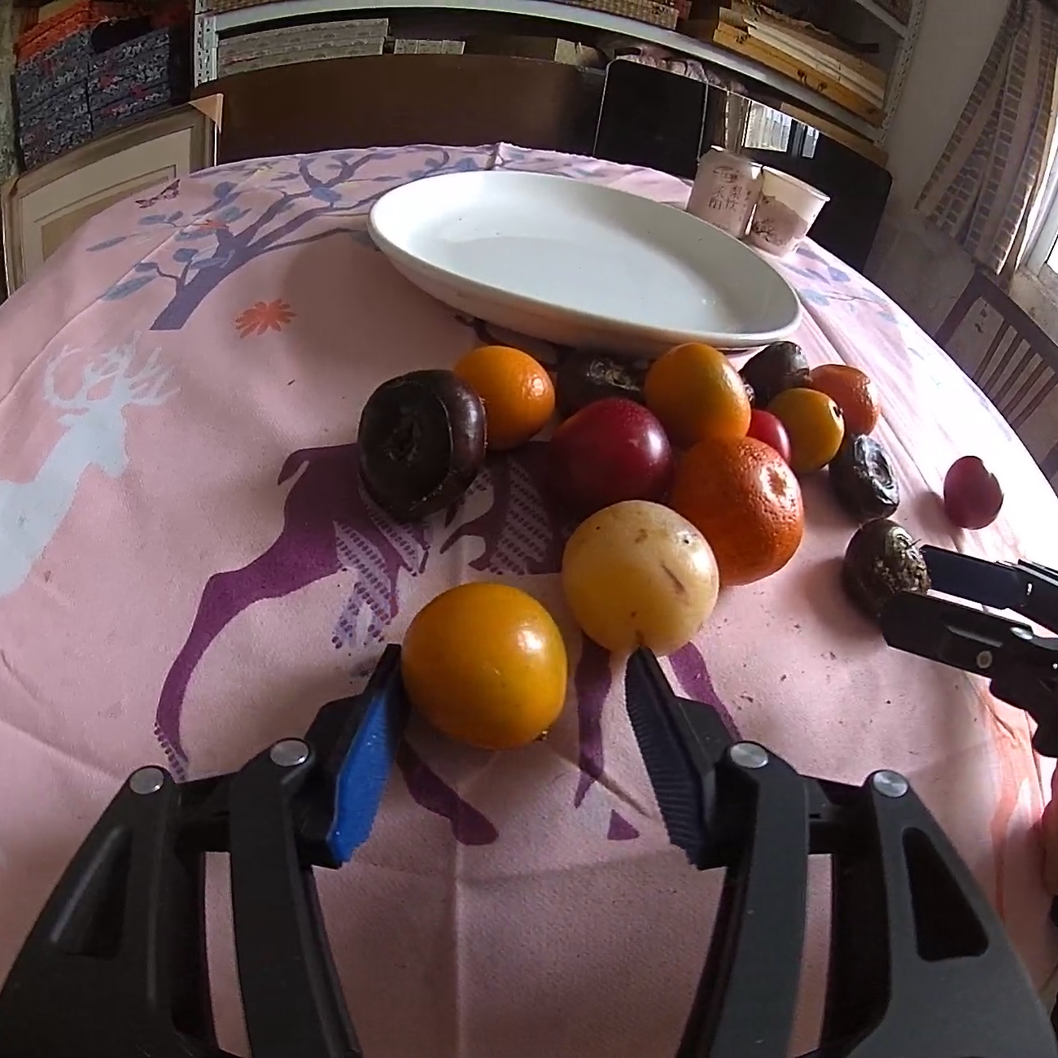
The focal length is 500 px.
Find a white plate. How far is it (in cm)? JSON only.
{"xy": [557, 259], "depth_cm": 27.5}
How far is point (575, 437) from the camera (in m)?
0.143
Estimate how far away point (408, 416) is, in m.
0.140
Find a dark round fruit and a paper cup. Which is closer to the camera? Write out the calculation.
Dark round fruit: at (422, 431), depth ≈ 13.9 cm
Paper cup: at (789, 207), depth ≈ 35.2 cm
Depths: 13.9 < 35.2
Closer: dark round fruit
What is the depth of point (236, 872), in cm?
4.7
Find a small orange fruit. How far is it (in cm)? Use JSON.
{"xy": [517, 391], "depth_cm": 15.6}
